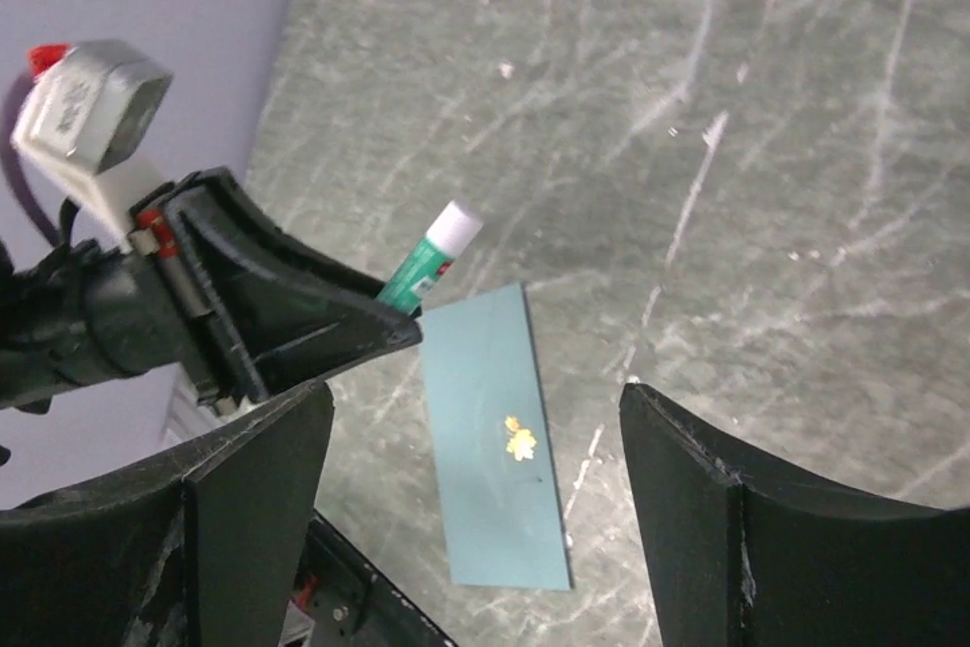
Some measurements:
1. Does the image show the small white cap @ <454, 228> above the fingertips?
yes
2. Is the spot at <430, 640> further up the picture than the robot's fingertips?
no
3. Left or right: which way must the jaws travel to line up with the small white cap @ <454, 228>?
left
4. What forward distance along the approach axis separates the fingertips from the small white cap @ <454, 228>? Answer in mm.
~126 millimetres
